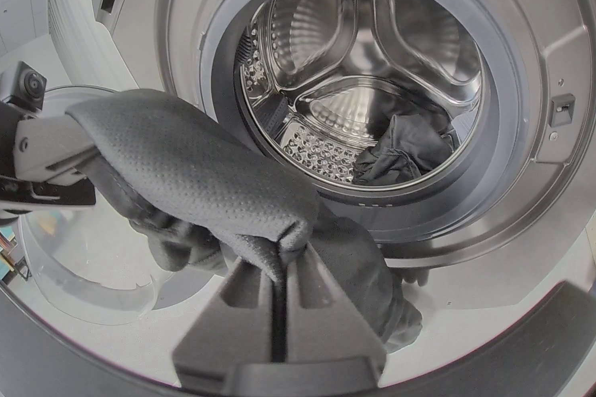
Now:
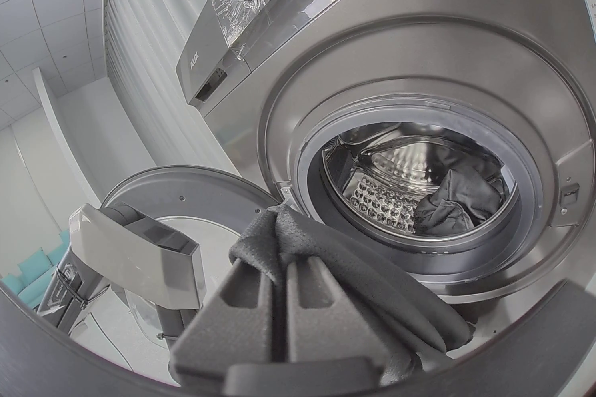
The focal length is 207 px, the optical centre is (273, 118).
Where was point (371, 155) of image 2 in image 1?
[308, 102]
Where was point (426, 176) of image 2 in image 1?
[368, 131]
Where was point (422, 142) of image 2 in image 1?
[365, 86]
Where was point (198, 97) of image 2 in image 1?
[104, 8]
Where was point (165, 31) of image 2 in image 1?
out of view
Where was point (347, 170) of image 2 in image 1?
[279, 116]
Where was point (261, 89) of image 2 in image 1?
out of view
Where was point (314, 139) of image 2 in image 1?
[213, 27]
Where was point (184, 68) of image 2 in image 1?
out of view
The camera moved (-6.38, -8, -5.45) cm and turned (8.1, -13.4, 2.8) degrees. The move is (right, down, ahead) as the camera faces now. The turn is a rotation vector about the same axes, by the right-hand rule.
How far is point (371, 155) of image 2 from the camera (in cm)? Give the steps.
Match in image 1: (308, 102)
Lens distortion: too large to triangulate
Depth by eye ≈ 56.3 cm
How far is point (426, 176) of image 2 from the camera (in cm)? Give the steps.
Match in image 1: (368, 131)
Lens distortion: too large to triangulate
Depth by eye ≈ 48.2 cm
